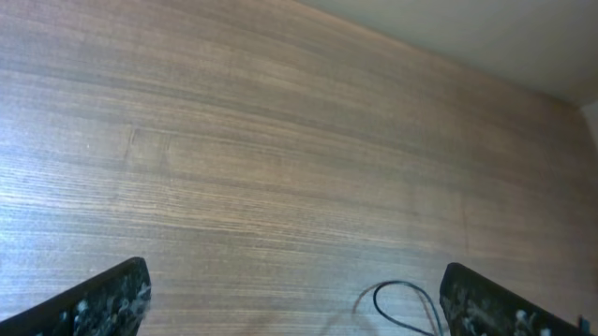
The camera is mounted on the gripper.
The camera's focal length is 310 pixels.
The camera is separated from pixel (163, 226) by 315 millimetres.
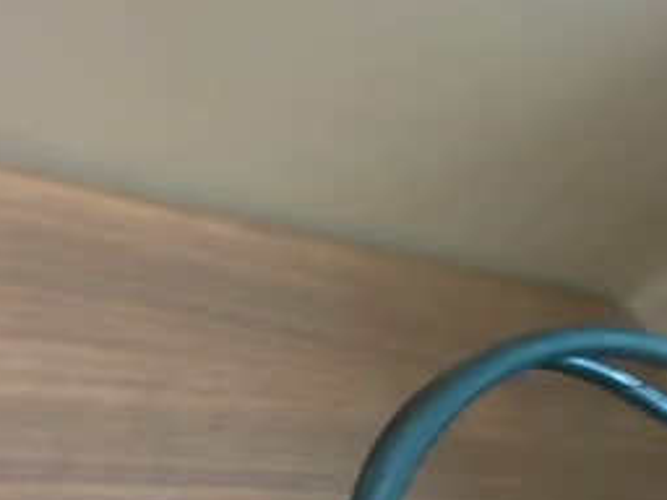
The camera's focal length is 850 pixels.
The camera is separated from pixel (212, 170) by 673 millimetres.
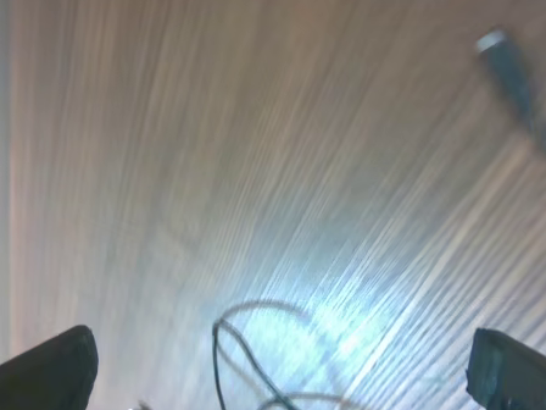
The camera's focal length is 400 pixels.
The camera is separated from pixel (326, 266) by 279 millimetres.
